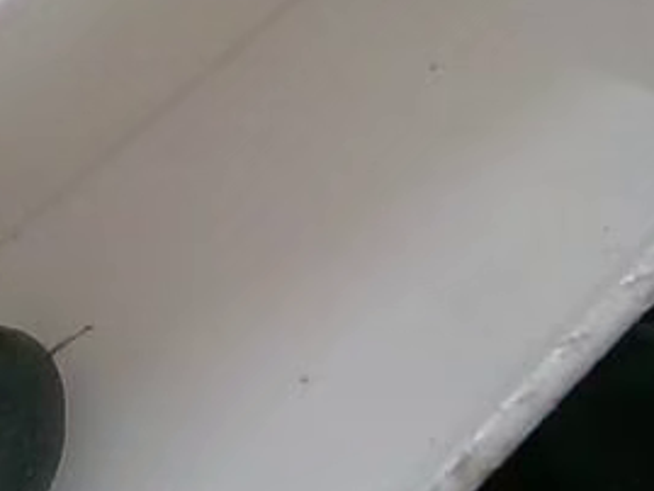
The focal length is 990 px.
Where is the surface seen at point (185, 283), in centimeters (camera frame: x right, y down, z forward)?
(-1.6, 0.4, 11.1)

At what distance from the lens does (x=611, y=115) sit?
11.7cm

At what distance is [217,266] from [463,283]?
1.07 inches

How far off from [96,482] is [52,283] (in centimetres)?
2.5

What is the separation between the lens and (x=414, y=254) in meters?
0.11

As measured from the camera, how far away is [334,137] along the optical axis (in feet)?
0.40

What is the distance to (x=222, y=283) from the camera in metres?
0.11

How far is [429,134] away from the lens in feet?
0.39

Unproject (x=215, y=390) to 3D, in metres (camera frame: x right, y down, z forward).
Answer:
(-0.012, 0.015, 0.104)

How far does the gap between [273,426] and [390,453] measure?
1.4cm

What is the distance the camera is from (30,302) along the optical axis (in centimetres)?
11.1

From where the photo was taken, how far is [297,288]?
0.11 m

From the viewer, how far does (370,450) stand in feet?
0.31

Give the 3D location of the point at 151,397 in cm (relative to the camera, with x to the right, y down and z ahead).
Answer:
(-1.9, 1.6, 10.4)

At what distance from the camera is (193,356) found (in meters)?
0.11

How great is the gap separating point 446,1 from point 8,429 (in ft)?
0.26
